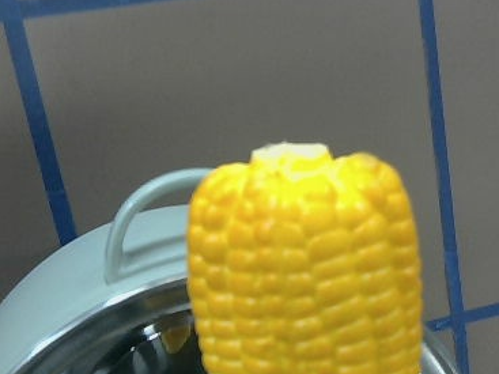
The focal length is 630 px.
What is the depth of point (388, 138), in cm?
39.7
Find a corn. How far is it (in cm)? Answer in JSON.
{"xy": [306, 333], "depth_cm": 11.4}
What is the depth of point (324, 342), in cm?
11.5
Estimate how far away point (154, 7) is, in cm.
34.4
